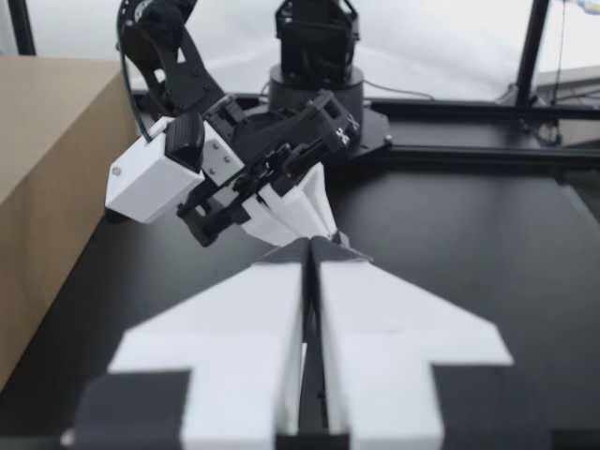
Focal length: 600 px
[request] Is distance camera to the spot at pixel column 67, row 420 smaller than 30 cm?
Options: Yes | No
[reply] No
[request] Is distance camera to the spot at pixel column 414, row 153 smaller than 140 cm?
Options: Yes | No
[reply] Yes
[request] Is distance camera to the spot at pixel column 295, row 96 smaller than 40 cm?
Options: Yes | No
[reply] No
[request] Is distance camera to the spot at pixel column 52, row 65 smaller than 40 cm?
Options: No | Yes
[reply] No
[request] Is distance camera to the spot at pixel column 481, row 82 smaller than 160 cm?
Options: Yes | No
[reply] Yes
